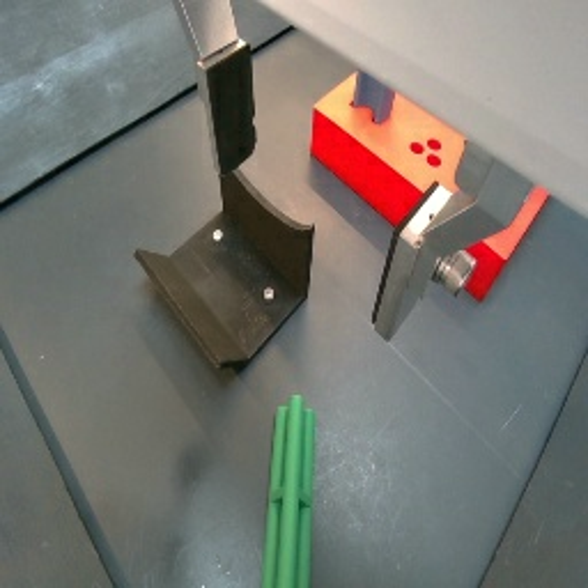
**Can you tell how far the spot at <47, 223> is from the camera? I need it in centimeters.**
38.0

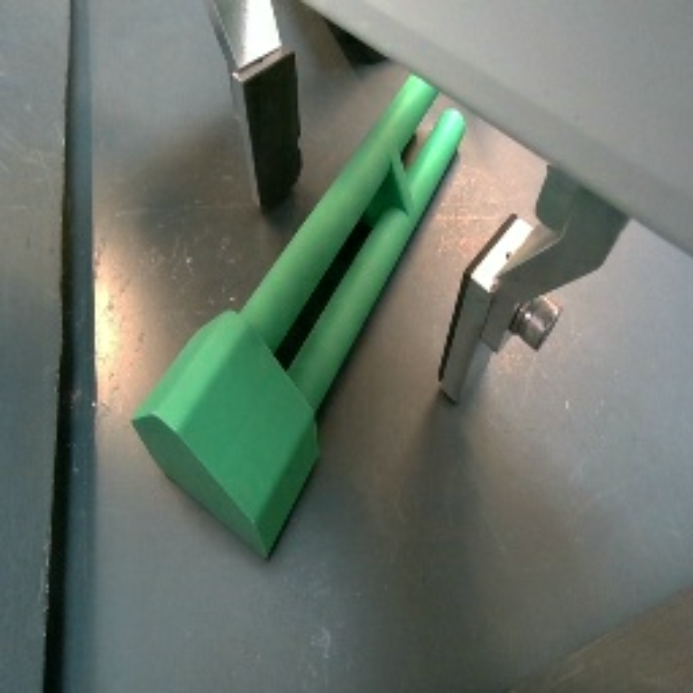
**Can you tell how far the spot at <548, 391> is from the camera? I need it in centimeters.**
12.9

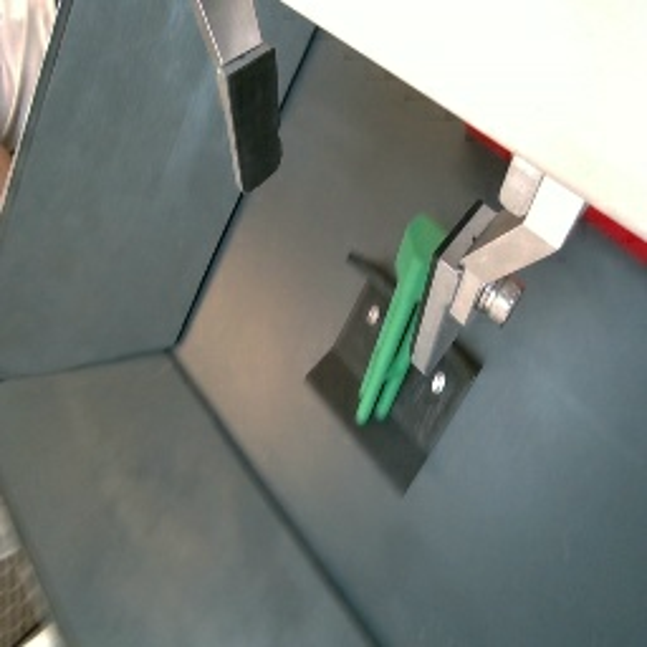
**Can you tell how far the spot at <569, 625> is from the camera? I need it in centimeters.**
31.5

